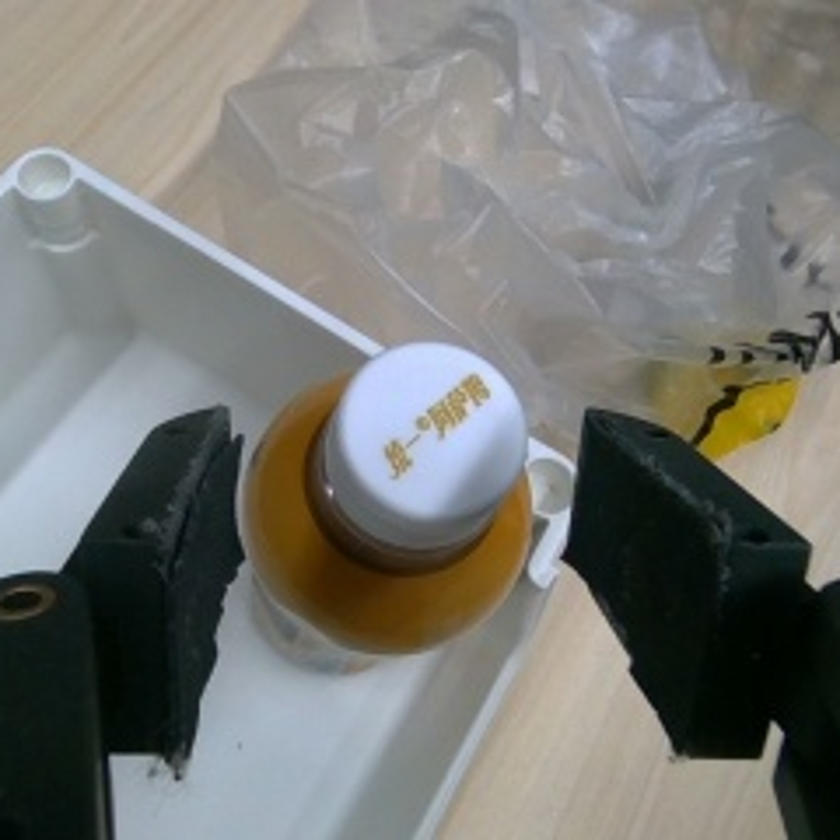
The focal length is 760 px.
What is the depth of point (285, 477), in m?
0.143
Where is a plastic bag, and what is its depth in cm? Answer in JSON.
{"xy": [565, 183], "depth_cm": 23.9}
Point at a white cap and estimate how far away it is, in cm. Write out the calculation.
Location: (425, 439)
Edge pixels: (379, 540), (471, 355)
Span in pixels = √((471 − 379)² + (540 − 355)²) = 207 px
Physical span ≈ 3.2 cm
Distance from the camera = focal length × physical span ÷ span in pixels = 760 × 3.2 ÷ 207 = 11.7 cm
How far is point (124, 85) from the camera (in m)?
0.340
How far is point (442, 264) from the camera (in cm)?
21.0
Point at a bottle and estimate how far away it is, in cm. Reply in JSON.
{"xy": [383, 519], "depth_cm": 11.4}
